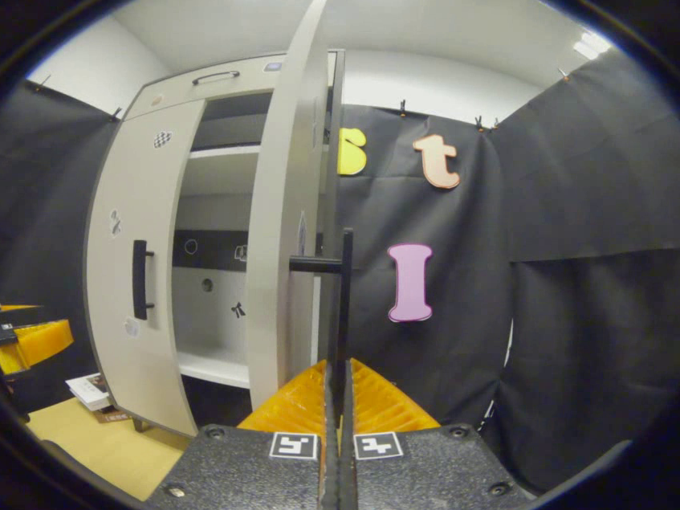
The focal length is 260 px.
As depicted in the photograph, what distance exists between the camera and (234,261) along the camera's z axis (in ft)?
2.164

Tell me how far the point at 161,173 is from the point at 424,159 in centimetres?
84.6

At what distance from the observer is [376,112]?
0.899 meters

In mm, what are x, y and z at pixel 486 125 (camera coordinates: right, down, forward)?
(661, -665, 882)

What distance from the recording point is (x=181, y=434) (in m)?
0.330

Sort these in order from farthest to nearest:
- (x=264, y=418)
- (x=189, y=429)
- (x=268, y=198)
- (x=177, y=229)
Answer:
1. (x=177, y=229)
2. (x=189, y=429)
3. (x=268, y=198)
4. (x=264, y=418)

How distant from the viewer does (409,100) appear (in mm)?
913

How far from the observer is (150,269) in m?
0.341

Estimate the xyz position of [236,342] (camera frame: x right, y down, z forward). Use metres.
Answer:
(-0.297, 0.283, 0.656)

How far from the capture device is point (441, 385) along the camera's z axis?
860 mm

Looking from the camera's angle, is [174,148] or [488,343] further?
[488,343]

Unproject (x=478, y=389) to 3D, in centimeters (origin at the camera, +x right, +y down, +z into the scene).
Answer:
(60.6, 65.2, 84.9)

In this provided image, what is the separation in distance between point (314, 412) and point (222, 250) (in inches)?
25.86

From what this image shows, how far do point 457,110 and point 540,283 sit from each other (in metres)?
0.894

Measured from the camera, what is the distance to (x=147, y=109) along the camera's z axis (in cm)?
36.3

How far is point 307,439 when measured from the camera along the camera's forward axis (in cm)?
6.3

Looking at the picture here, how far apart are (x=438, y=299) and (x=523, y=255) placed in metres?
0.394

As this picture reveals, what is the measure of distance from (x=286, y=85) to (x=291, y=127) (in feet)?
0.148

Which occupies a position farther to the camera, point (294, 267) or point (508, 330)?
point (508, 330)

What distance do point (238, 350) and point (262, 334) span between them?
2.095 feet

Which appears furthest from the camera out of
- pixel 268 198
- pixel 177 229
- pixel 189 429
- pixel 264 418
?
pixel 177 229

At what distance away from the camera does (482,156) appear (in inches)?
34.78
